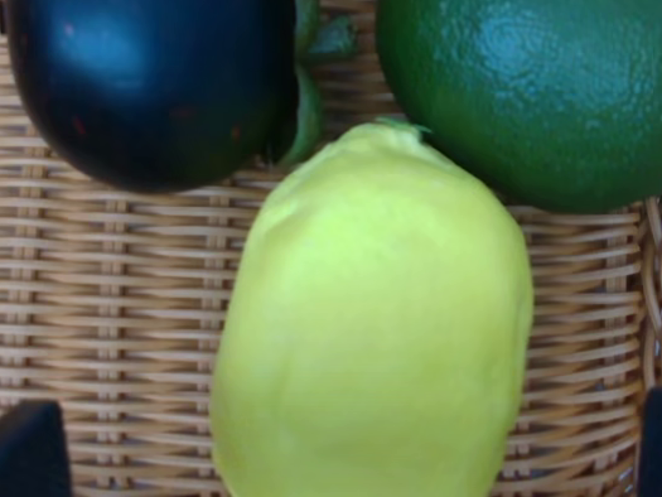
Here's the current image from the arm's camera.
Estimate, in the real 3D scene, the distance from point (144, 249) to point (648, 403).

13.6 cm

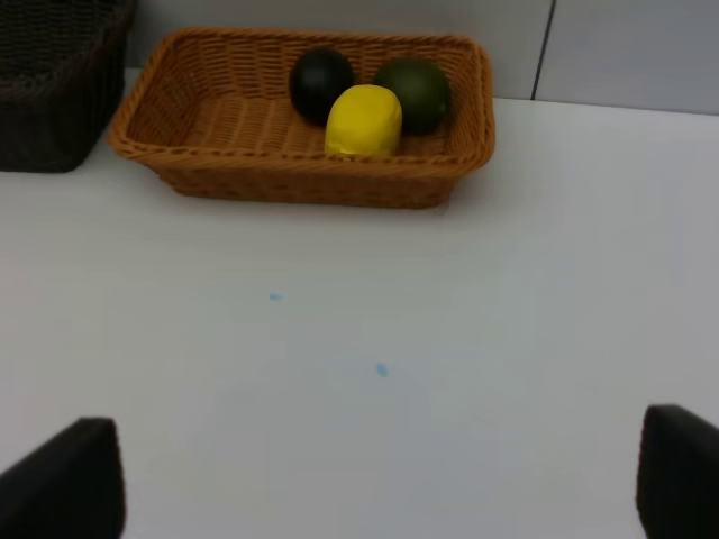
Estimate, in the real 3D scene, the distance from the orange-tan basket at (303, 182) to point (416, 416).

20.2 cm

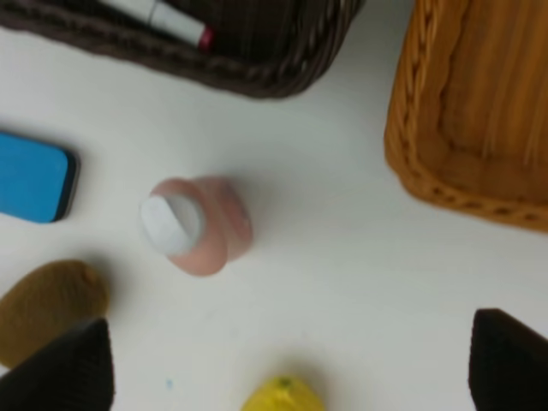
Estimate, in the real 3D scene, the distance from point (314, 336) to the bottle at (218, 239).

11.9 cm

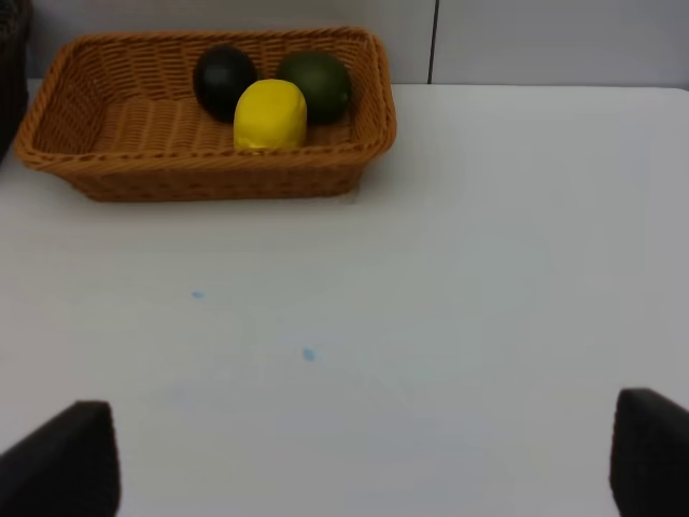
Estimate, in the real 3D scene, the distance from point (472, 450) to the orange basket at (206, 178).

28.1 cm

